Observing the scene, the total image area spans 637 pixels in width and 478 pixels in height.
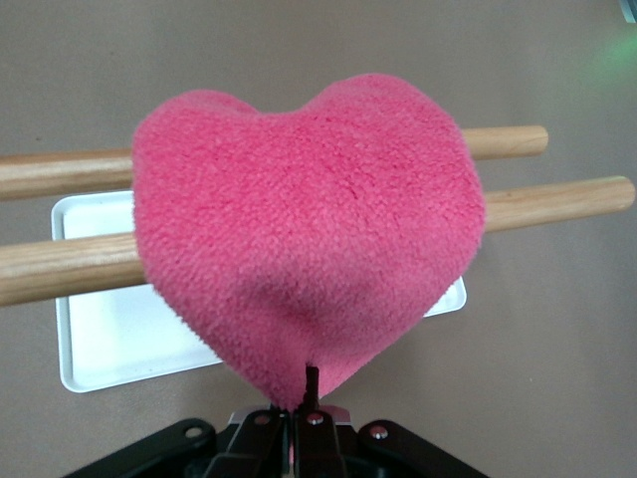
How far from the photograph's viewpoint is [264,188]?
0.10m

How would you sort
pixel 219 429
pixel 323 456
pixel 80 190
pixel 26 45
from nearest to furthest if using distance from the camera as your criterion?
pixel 323 456, pixel 80 190, pixel 219 429, pixel 26 45

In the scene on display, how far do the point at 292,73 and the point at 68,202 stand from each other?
16.8 cm

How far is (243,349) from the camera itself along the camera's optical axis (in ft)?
0.33

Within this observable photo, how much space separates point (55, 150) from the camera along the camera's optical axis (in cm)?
22.5

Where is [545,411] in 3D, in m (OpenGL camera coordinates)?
(0.148, -0.111, -0.253)

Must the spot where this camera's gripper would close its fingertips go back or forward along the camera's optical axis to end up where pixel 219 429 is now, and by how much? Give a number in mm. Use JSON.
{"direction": "forward", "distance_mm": 41}

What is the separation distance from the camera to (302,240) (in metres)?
0.10

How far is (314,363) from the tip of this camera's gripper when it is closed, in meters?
0.05

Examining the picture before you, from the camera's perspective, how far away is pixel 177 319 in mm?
210

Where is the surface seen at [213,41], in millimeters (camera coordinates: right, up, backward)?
(-75, 141, -267)

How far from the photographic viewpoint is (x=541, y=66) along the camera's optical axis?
0.34 meters

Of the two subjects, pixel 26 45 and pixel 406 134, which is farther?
pixel 26 45

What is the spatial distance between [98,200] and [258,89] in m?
0.13

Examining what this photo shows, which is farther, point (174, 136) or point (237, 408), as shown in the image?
point (237, 408)

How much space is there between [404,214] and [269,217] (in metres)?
0.04

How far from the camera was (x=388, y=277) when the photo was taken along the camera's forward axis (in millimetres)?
103

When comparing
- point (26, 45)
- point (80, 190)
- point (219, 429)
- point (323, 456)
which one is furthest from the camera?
point (26, 45)

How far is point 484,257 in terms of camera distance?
27.1 cm

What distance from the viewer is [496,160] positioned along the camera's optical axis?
29.6 centimetres

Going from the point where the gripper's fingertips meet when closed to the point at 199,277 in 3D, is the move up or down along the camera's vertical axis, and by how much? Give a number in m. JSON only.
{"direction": "up", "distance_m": 0.054}

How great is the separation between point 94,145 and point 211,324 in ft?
0.63

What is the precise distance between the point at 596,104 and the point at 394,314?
0.35m

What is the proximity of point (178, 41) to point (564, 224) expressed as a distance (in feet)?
1.03

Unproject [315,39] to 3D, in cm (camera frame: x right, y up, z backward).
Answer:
(-0.5, 15.3, -28.8)

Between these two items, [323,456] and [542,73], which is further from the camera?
[542,73]

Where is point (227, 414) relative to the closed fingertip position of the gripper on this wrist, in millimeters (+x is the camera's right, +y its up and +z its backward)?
(-41, -31, -44)
